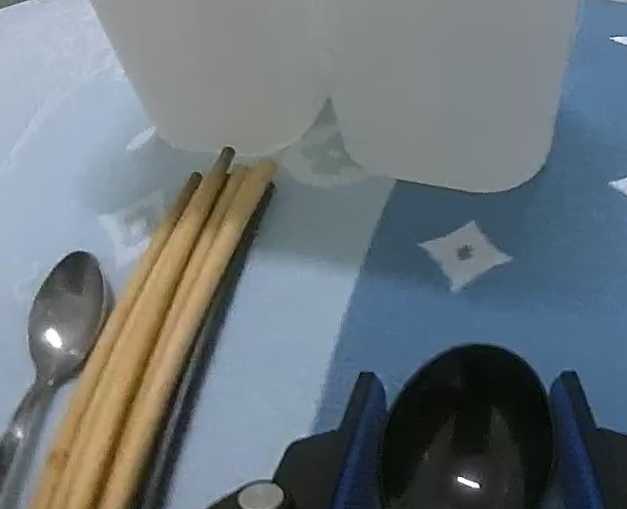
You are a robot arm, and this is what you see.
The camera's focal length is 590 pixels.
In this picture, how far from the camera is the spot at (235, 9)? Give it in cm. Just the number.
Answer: 14.6
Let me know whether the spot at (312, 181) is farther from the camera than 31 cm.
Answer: no
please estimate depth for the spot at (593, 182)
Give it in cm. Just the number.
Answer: 15.7
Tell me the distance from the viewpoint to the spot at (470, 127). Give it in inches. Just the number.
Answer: 5.8
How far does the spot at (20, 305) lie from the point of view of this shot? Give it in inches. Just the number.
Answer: 7.1
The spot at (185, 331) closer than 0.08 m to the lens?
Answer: no
